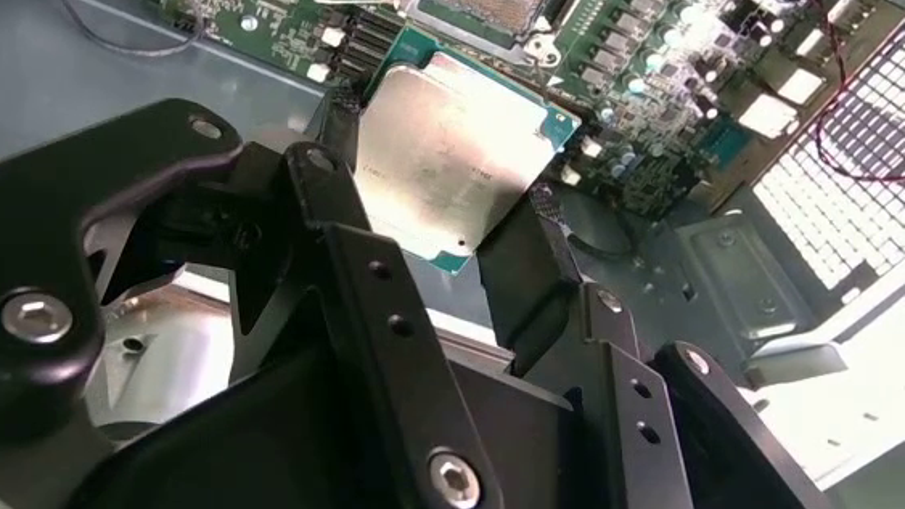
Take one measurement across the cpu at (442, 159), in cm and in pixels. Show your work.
Actual size ≈ 4.3 cm
Opposite edges: (362, 111), (515, 202)
Apparent size = √((515 − 362)² + (202 − 111)²) = 178 px
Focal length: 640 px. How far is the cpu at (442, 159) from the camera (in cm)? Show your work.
Depth = focal length × actual size / apparent size = 640 × 4.3 / 178 = 15.5 cm
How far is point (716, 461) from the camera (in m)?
0.101
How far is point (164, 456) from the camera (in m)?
0.062
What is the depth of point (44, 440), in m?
0.062
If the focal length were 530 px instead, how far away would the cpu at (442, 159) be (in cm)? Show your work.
Depth = focal length × actual size / apparent size = 530 × 4.3 / 178 = 12.8 cm
